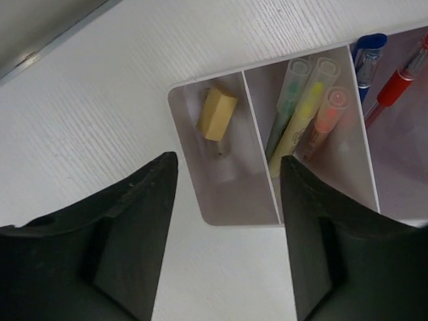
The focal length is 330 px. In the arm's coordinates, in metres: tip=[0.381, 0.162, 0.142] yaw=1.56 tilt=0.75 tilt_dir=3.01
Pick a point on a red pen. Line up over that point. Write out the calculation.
Red pen: pixel (403, 79)
Where the gripper would land: (218, 128)
Error right in the image ≈ 0.094 m
Error up in the image ≈ 0.036 m
Image right, in the arm's axes = (cos(yaw), sin(yaw)) = (cos(1.56), sin(1.56)) = (0.011, 1.000)
Image up, in the arm's axes = (-sin(yaw), cos(yaw)) = (-1.000, 0.011)
Move = error right × image right + error up × image up = 0.094 × (0.011, 1.000) + 0.036 × (-1.000, 0.011) = (-0.035, 0.094) m
Goal = tip + move = (0.381, 0.162) + (-0.035, 0.094) = (0.346, 0.256) m
Length of the move = √((-0.035)² + 0.094²) = 0.100 m
Lined up before the move (within 0.02 m)? 0.100 ≥ 0.02, so no
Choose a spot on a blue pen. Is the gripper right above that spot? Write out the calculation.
Blue pen: pixel (367, 56)
Where the gripper would land: (218, 128)
Error right in the image ≈ 0.065 m
Error up in the image ≈ 0.047 m
Image right, in the arm's axes = (cos(yaw), sin(yaw)) = (cos(1.56), sin(1.56)) = (0.011, 1.000)
Image up, in the arm's axes = (-sin(yaw), cos(yaw)) = (-1.000, 0.011)
Move = error right × image right + error up × image up = 0.065 × (0.011, 1.000) + 0.047 × (-1.000, 0.011) = (-0.046, 0.066) m
Goal = tip + move = (0.381, 0.162) + (-0.046, 0.066) = (0.335, 0.228) m
Length of the move = √((-0.046)² + 0.066²) = 0.080 m
Lined up (within 0.02 m)? 0.080 ≥ 0.02, so no
